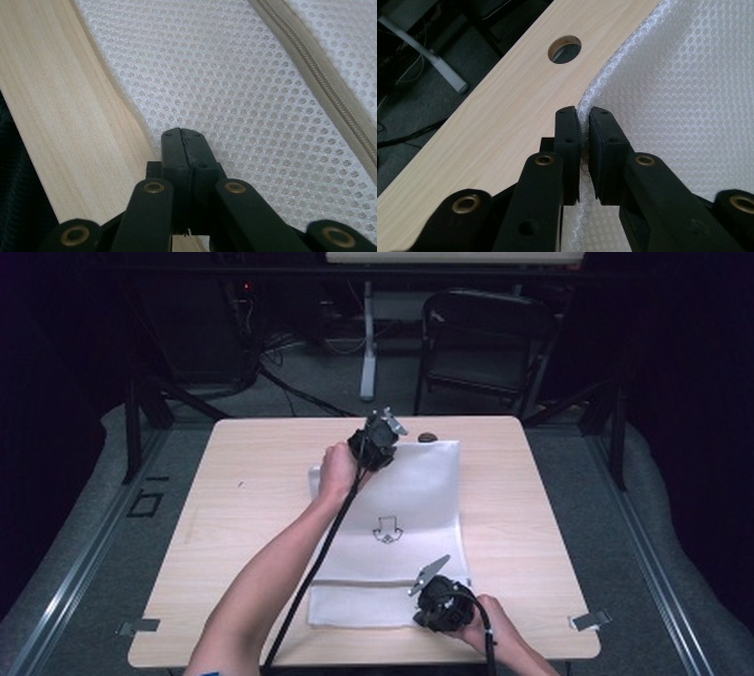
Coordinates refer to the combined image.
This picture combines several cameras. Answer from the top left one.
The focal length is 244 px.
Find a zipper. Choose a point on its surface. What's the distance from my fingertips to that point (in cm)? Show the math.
Where the fingertips would meet: pixel (178, 148), depth ≈ 11.2 cm
Zipper: pixel (326, 72), depth ≈ 10.6 cm
Ahead = object depth - fingertip depth = 10.6 - 11.2 = -0.6 cm
Right of the fingertips ≈ 6.4 cm
Down from the fingertips ≈ -3.4 cm
Total distance = √(ahead² + right² + down²) = √((-0.6)² + 6.4² + (-3.4)²) = 7.3 cm
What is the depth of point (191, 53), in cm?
11.6
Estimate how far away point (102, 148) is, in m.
0.118
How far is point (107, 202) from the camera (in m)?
0.115
